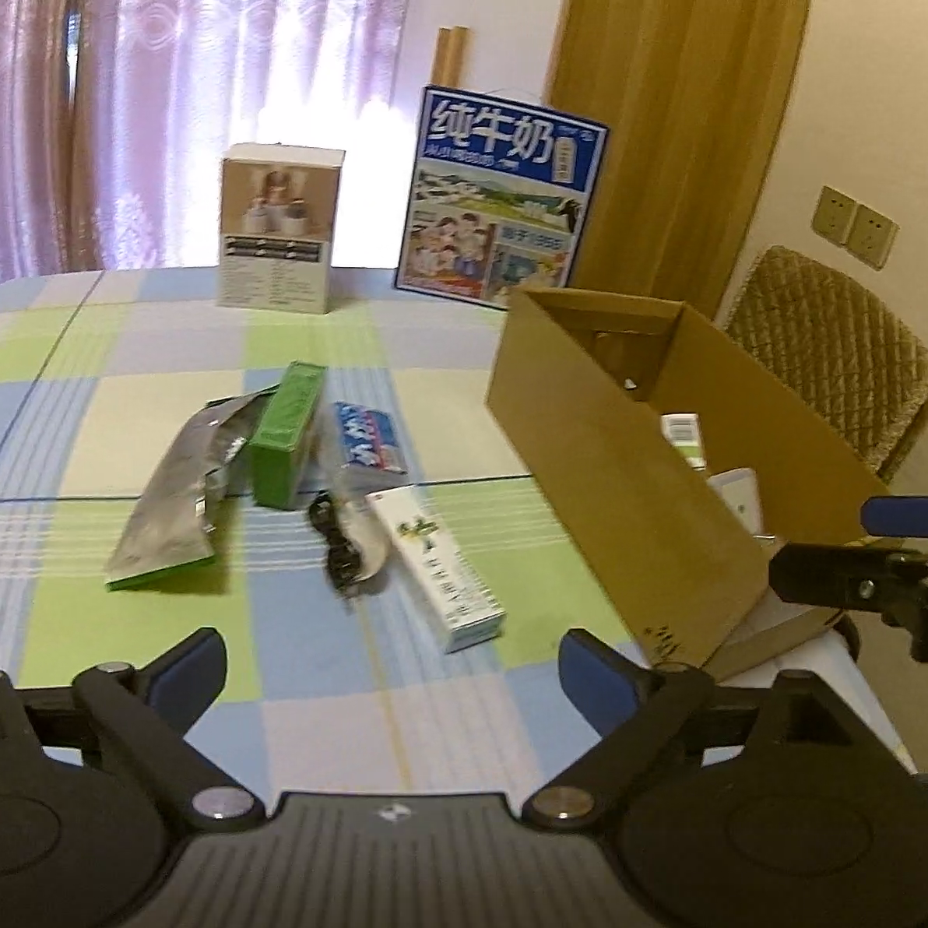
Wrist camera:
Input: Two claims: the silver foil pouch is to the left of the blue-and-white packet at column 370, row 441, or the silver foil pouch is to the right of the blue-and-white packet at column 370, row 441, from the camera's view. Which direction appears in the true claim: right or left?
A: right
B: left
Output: B: left
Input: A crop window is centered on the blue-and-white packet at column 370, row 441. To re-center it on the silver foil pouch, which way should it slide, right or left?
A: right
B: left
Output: B: left
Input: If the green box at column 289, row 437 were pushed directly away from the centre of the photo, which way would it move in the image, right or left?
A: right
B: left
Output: B: left
